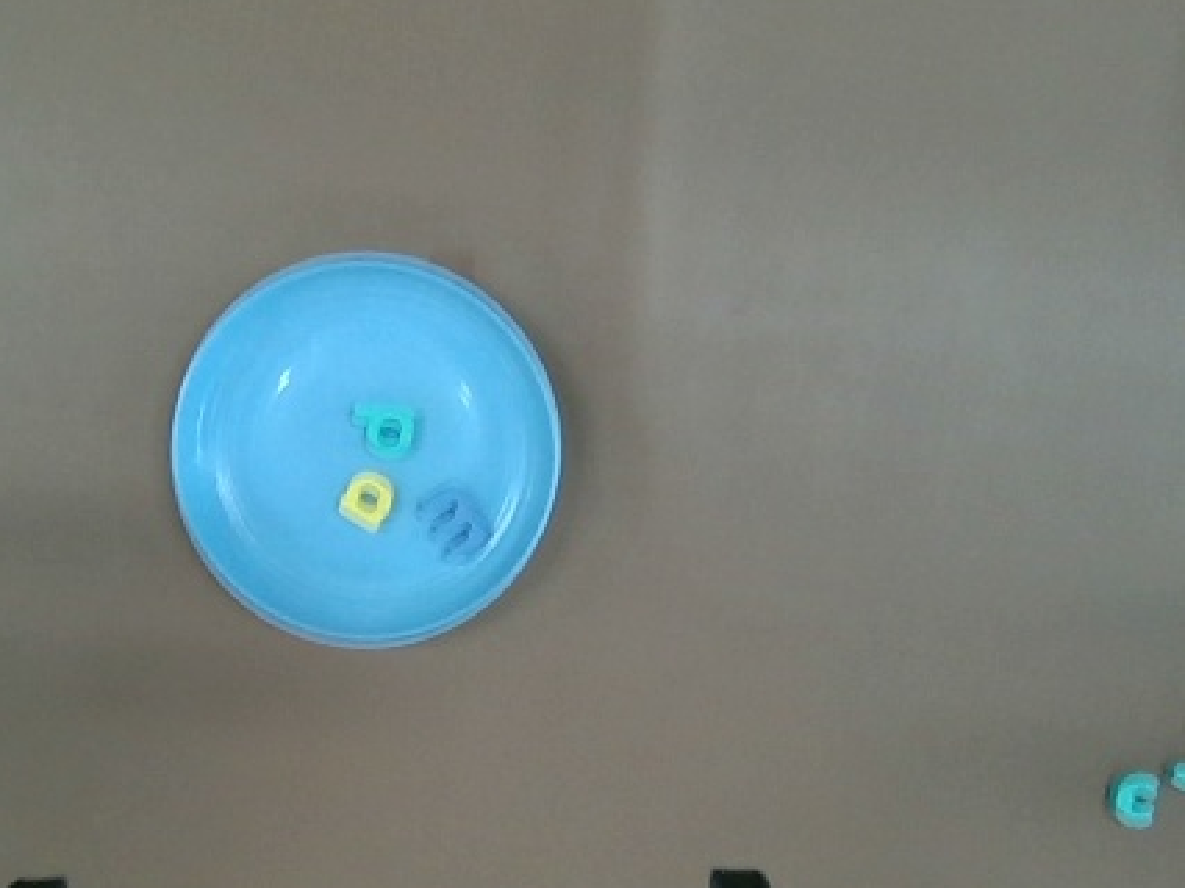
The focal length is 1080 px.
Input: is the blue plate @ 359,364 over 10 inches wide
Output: no
